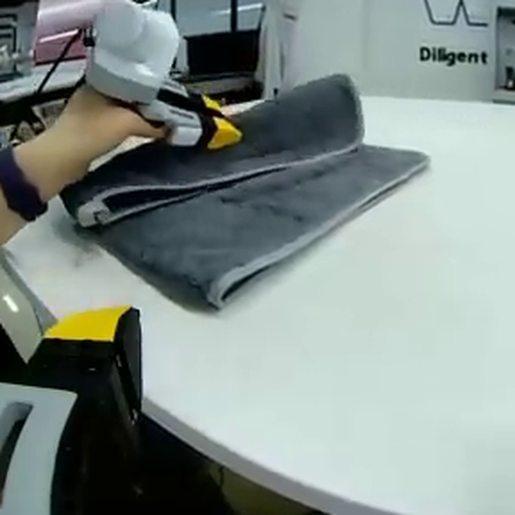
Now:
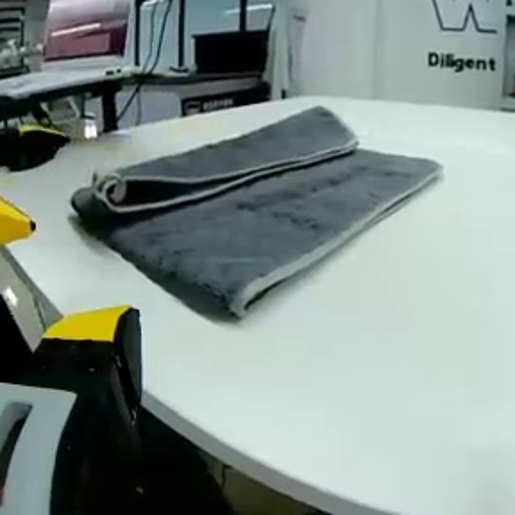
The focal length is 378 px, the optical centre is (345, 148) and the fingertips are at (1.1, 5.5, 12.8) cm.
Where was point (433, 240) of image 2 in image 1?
[418, 229]
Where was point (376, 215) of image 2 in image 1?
[361, 205]
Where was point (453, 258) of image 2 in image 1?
[438, 246]
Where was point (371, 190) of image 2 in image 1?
[356, 181]
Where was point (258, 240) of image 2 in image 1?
[238, 231]
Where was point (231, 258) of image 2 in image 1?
[210, 249]
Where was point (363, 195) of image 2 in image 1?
[348, 186]
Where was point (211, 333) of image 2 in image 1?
[192, 324]
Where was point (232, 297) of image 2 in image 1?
[209, 286]
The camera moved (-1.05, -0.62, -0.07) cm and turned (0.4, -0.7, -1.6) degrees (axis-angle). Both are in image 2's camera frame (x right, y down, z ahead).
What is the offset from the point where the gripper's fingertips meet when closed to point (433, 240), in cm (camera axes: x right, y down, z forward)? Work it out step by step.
Same point in image 1: (418, 229)
Lens distortion: too large to triangulate
Estimated depth ≈ 29.1 cm
Right of the camera ≈ 7.0 cm
Down from the camera ≈ 7.4 cm
From the fingertips = (right, down, depth) − fingertips = (7.0, 7.4, 29.1) − (1.1, 5.5, 12.8) = (5.9, 1.9, 16.3) cm
Between the fingers? no
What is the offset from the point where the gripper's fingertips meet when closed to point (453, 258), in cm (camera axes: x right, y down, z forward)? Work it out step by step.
Same point in image 1: (438, 246)
Lens distortion: too large to triangulate
Estimated depth ≈ 26.1 cm
Right of the camera ≈ 7.9 cm
Down from the camera ≈ 8.1 cm
From the fingertips = (right, down, depth) − fingertips = (7.9, 8.1, 26.1) − (1.1, 5.5, 12.8) = (6.8, 2.6, 13.3) cm
Between the fingers? no
